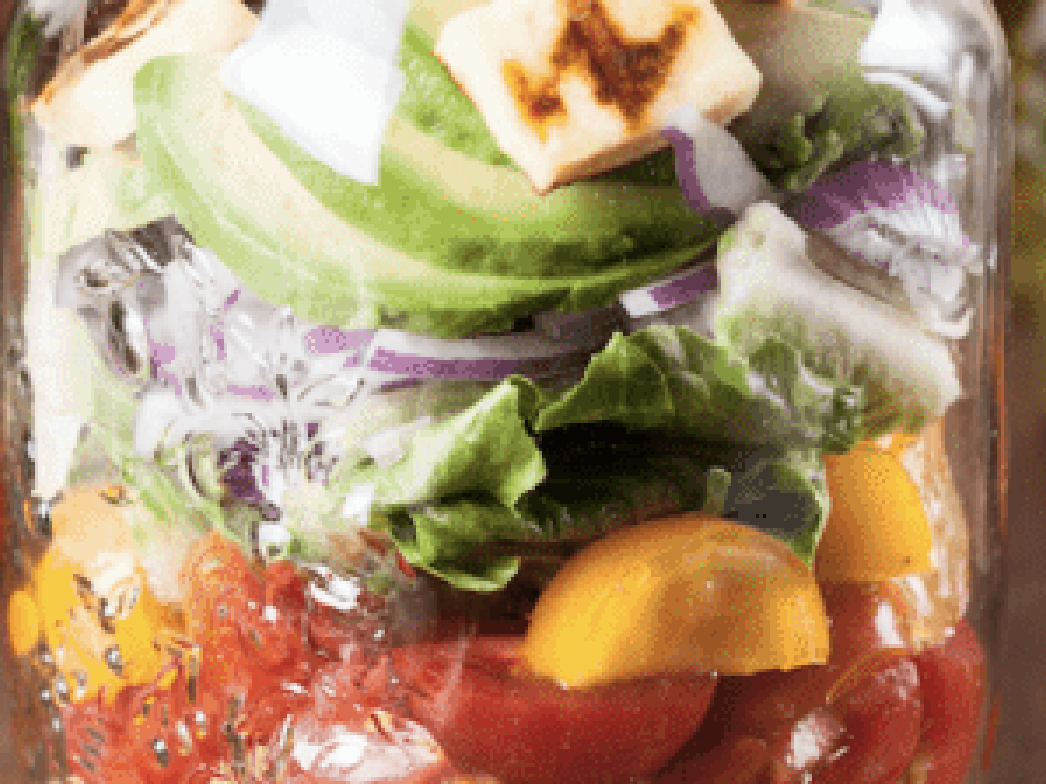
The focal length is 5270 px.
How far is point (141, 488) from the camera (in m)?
0.558
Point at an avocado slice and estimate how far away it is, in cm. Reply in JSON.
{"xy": [404, 215], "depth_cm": 53.1}
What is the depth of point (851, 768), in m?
0.551
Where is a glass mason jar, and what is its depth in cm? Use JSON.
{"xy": [509, 372], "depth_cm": 53.1}
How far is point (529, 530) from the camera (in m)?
0.532
